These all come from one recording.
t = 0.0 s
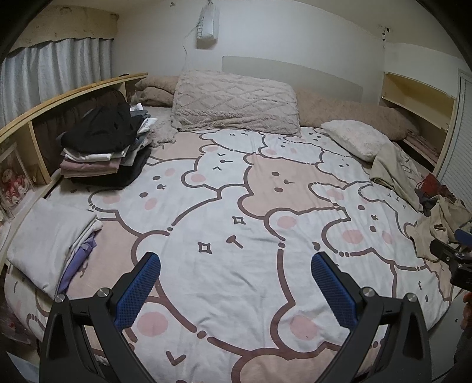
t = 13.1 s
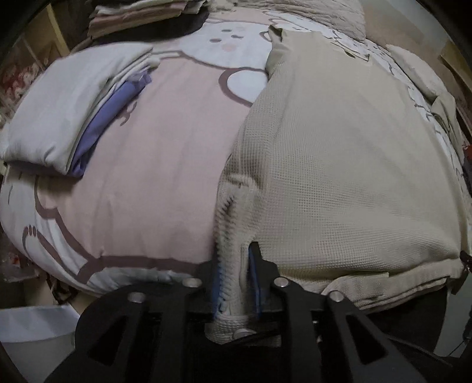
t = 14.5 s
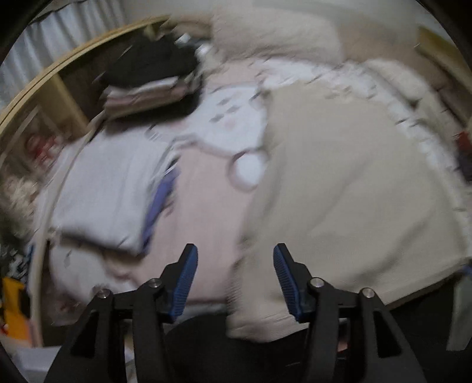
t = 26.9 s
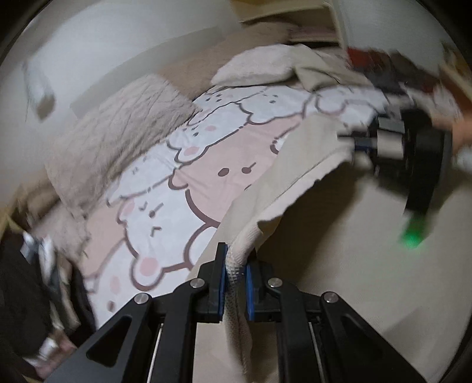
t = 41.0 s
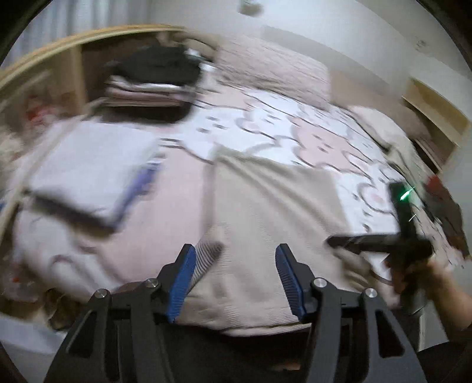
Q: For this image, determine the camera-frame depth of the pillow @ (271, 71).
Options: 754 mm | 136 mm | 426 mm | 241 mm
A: 754 mm
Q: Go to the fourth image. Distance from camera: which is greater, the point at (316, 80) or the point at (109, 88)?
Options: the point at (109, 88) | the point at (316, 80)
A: the point at (109, 88)
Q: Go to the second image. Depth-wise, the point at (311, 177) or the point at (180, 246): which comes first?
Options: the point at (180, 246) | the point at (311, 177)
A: the point at (180, 246)
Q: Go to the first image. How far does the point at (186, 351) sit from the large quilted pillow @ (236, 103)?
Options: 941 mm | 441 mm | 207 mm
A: 941 mm
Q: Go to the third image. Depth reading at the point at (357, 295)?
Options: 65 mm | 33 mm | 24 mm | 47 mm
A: 65 mm
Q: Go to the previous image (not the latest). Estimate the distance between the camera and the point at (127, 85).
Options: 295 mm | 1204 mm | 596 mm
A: 596 mm
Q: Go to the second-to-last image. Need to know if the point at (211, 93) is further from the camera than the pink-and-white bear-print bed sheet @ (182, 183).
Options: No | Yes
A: Yes
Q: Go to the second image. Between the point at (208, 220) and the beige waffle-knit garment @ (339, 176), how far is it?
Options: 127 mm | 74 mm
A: 127 mm
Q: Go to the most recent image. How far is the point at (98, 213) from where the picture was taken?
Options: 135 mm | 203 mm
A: 203 mm
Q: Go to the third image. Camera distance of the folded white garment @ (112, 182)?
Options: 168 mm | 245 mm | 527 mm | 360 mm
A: 245 mm
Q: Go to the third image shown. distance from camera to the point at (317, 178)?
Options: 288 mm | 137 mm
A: 288 mm
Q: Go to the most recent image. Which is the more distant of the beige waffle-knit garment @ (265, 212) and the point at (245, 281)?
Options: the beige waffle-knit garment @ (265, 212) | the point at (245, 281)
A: the beige waffle-knit garment @ (265, 212)
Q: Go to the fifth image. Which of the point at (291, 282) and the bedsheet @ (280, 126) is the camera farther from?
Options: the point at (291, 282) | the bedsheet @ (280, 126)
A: the bedsheet @ (280, 126)
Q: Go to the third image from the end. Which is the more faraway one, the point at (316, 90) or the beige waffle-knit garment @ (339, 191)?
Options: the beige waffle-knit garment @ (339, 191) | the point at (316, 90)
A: the point at (316, 90)
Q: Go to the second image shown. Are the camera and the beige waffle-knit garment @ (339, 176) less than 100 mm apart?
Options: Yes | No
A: No
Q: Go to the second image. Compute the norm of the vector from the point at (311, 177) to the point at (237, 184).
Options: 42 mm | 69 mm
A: 69 mm
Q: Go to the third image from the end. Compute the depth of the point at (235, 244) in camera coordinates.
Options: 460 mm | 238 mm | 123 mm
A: 238 mm
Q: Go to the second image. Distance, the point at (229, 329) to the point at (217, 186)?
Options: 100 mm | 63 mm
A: 100 mm
